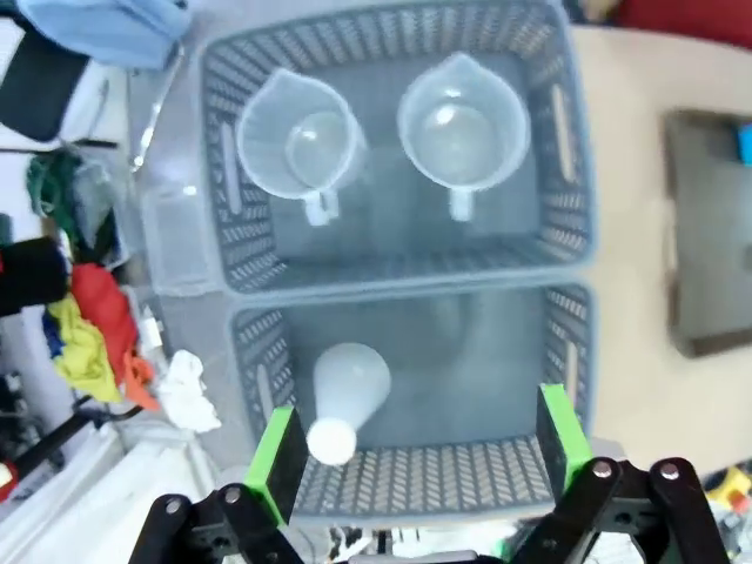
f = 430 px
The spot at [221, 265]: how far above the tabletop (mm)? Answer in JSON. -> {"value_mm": 129}
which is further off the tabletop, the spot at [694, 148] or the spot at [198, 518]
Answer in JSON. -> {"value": "spot at [198, 518]"}
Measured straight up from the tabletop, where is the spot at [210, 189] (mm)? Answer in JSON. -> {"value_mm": 130}
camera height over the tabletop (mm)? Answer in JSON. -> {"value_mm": 443}
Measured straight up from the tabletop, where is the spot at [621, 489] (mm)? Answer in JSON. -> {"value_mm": 366}
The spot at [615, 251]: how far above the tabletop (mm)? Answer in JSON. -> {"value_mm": 0}
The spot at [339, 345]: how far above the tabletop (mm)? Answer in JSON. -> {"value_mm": 20}
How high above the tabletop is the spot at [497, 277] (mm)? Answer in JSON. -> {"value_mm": 131}
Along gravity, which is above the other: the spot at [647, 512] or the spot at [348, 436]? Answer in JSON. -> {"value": "spot at [647, 512]"}
